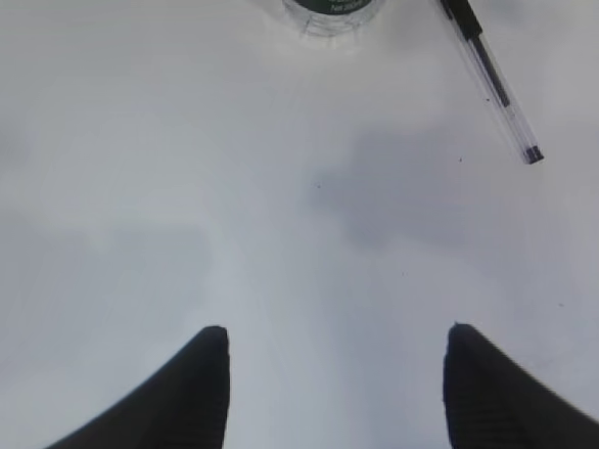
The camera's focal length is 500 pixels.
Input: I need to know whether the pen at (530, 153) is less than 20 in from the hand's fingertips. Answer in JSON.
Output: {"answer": true}
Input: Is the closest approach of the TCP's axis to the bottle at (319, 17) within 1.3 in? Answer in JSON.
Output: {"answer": false}
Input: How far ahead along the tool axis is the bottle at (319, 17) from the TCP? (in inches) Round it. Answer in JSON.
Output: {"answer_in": 8}
